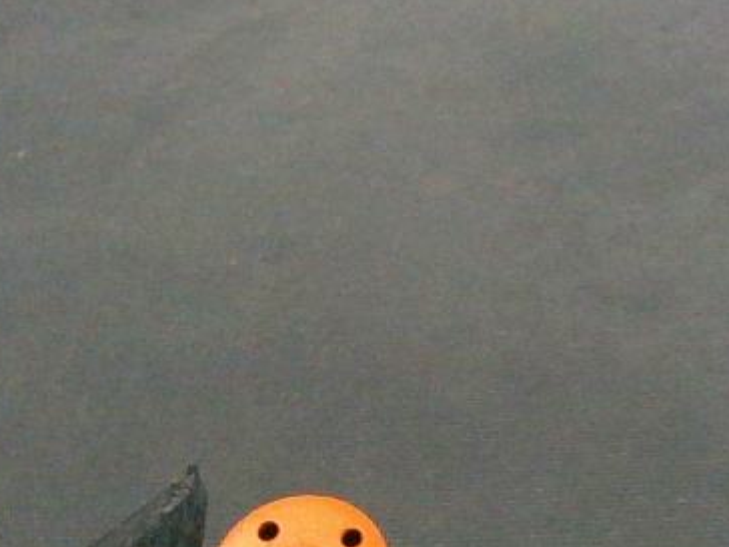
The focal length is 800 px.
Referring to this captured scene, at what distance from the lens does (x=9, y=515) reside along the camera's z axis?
1.005ft

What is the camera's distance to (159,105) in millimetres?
553

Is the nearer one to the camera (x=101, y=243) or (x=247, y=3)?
(x=101, y=243)

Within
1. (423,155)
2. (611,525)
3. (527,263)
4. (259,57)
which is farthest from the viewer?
(259,57)

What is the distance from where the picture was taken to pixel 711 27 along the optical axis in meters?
0.61

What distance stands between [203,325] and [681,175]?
28.0cm

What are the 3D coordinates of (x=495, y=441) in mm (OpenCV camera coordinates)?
(52, 67, 315)

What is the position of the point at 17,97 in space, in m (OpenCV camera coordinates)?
(-0.233, -0.118, 0.573)

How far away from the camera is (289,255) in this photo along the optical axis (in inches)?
16.43

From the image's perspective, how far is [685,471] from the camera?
0.30m

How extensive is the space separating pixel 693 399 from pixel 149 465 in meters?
0.22

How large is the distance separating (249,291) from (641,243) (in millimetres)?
200

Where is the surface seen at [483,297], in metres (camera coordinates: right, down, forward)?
(0.057, 0.012, 0.382)

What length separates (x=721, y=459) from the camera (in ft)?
0.98

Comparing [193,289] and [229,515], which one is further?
[193,289]

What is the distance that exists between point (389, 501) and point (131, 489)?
0.325 ft

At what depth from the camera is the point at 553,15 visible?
2.086ft

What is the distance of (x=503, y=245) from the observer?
0.41 metres

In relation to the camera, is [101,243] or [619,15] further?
[619,15]

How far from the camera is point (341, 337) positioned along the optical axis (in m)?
0.37

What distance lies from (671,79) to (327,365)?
345 millimetres

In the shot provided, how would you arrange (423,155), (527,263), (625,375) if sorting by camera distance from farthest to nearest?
(423,155)
(527,263)
(625,375)

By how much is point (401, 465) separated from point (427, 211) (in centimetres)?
17.2
